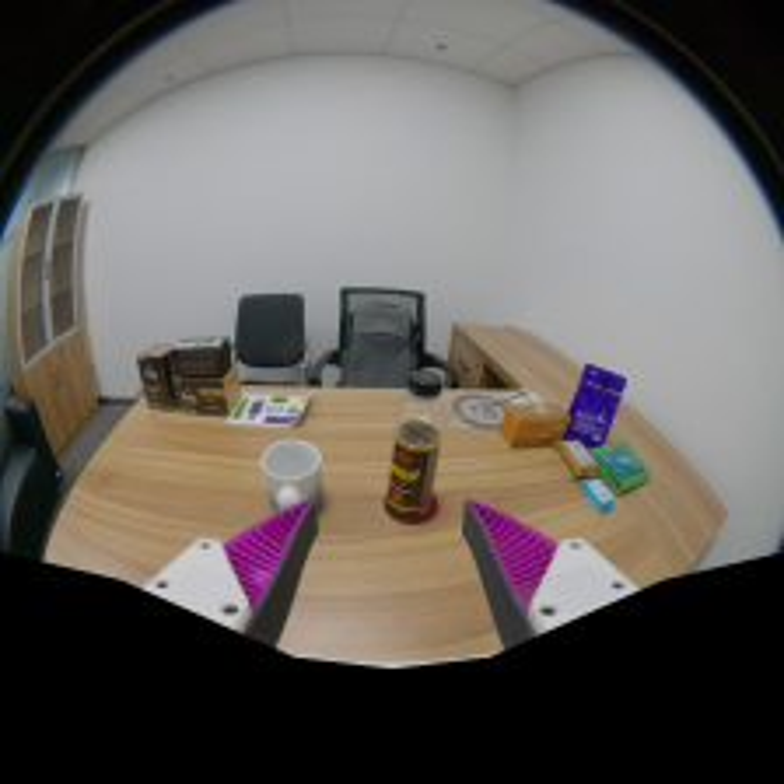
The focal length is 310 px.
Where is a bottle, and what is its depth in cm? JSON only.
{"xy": [421, 414], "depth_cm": 36.6}
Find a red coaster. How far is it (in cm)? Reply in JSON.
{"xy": [432, 509], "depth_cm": 46.7}
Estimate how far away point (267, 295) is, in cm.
145.9
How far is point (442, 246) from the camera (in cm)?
169.7
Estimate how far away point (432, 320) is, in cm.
190.0
